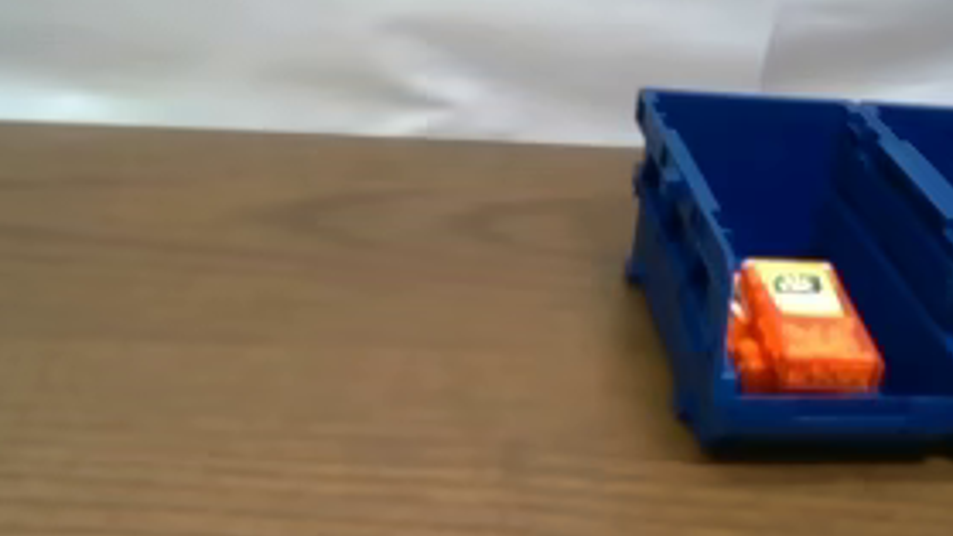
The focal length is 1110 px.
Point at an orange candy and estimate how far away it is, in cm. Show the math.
Location: (804, 326)
Opposite edges: (749, 326), (862, 326)
Size in the image = 862 − 749 = 113 px
Physical size ≈ 4.1 cm
Depth = focal length × physical size / size in the image = 1110 × 4.1 / 113 = 40.3 cm
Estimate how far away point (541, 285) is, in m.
0.498
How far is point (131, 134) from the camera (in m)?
0.594
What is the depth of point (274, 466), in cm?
37.9
